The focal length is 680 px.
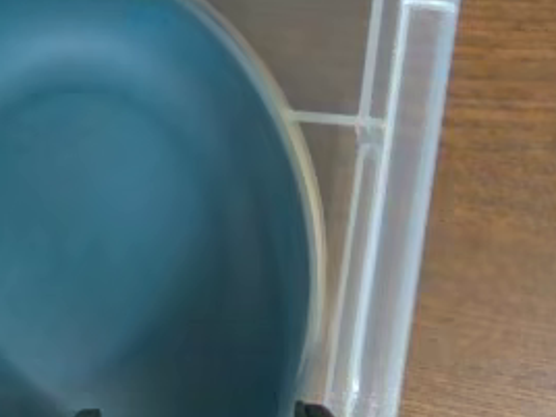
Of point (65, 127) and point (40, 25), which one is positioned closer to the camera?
point (40, 25)

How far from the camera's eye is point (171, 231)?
240 millimetres

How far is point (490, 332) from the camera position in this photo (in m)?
0.26

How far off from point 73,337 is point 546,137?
0.608 ft

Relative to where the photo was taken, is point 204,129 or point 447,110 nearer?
point 204,129

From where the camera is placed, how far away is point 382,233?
256 mm

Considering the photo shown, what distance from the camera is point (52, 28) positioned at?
21.9 centimetres

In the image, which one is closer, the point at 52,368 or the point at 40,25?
the point at 40,25

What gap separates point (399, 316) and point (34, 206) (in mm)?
144

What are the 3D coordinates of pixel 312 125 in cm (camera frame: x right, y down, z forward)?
(1.2, -3.1, 25.6)

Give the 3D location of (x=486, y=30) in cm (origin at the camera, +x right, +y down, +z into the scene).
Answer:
(7.1, -6.2, 24.5)

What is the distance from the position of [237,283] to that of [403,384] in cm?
7.6

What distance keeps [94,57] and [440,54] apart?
0.12m

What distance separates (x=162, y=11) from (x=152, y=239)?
8.1 cm

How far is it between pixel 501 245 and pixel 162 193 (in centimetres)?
12.1

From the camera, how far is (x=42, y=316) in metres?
0.25

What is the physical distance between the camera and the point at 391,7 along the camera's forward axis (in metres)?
0.25

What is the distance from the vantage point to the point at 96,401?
0.814 ft

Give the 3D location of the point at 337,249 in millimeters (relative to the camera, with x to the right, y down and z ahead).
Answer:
(21, 15, 259)

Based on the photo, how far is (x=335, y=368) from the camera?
0.26 m

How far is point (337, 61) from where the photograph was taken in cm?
25.3
